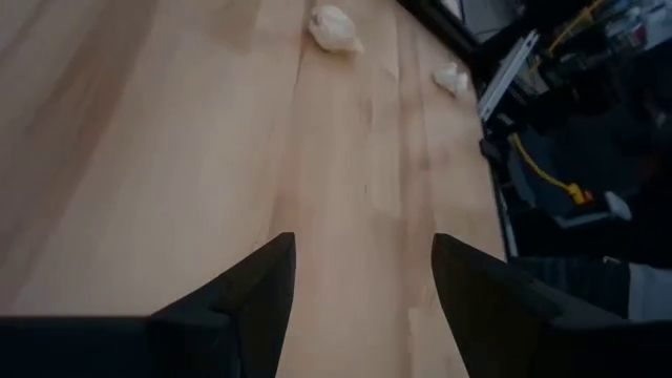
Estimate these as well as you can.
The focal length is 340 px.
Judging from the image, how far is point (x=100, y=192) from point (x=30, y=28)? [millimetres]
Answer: It's about 97 mm.
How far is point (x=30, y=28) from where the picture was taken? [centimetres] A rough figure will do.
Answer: 18 cm.
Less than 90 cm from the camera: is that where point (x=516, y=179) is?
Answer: no
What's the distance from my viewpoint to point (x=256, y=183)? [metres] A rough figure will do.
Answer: It's about 0.24 m away.
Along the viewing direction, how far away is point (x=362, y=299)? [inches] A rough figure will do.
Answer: It's 10 in away.
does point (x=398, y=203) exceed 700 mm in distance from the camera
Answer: no
